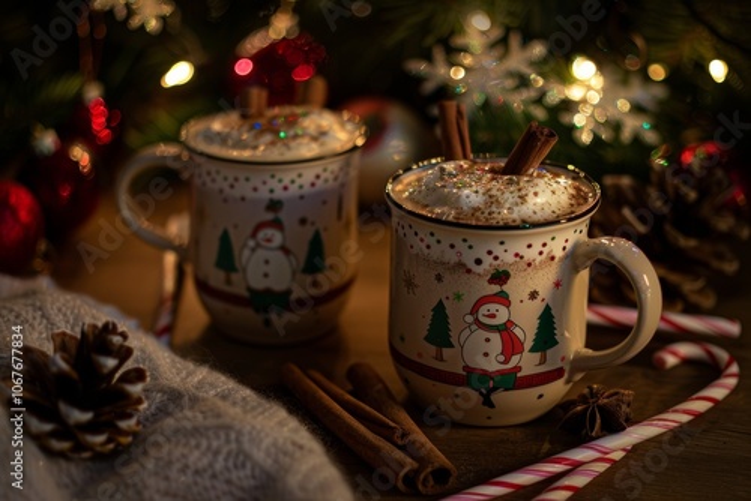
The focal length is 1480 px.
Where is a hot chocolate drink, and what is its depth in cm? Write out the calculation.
Pixel: (493, 194)
Edges: (388, 189), (597, 197)
Span in pixels = sqrt((597 - 388)**2 + (197 - 189)**2) = 209 px
True span ~ 8.4 cm
Distance from the camera = focal length * true span / span in pixels = 1480 * 8.4 / 209 = 59.5 cm
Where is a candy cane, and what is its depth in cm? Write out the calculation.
Pixel: (666, 321)
Edges: (588, 314), (739, 329)
Span in pixels = sqrt((739 - 588)**2 + (329 - 314)**2) = 152 px
True span ~ 7.2 cm
Distance from the camera = focal length * true span / span in pixels = 1480 * 7.2 / 152 = 70.1 cm
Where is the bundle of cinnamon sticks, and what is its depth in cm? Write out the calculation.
Pixel: (374, 426)
Edges: (287, 363), (449, 486)
Span in pixels = sqrt((449 - 287)**2 + (486 - 363)**2) = 203 px
True span ~ 8.4 cm
Distance from the camera = focal length * true span / span in pixels = 1480 * 8.4 / 203 = 61.2 cm
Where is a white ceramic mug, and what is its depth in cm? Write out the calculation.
Pixel: (500, 309)
Edges: (389, 318), (660, 297)
Span in pixels = sqrt((660 - 389)**2 + (318 - 297)**2) = 272 px
True span ~ 11.0 cm
Distance from the camera = focal length * true span / span in pixels = 1480 * 11.0 / 272 = 59.9 cm
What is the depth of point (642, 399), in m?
0.646
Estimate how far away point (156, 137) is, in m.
0.835
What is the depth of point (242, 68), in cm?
80.4
